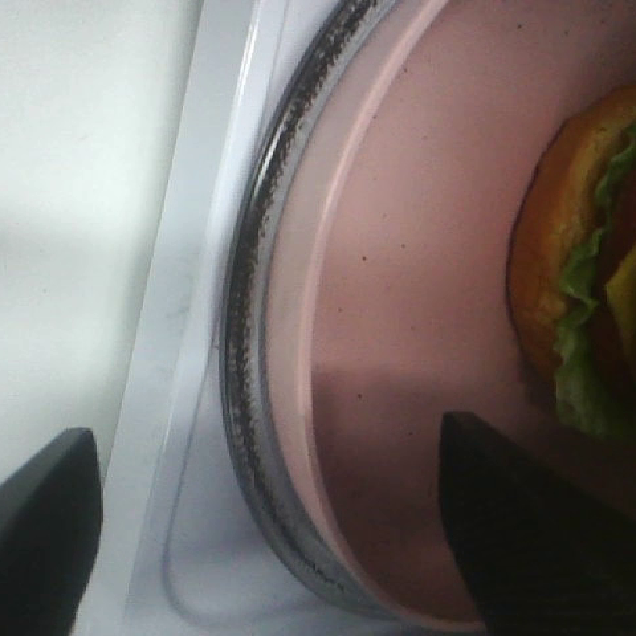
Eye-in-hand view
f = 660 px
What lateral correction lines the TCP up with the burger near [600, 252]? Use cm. 8.4 centimeters to the right.
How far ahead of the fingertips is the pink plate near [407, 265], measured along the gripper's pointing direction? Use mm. 65 millimeters.
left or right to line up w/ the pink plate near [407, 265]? Right.
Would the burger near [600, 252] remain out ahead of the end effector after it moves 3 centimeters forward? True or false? True.
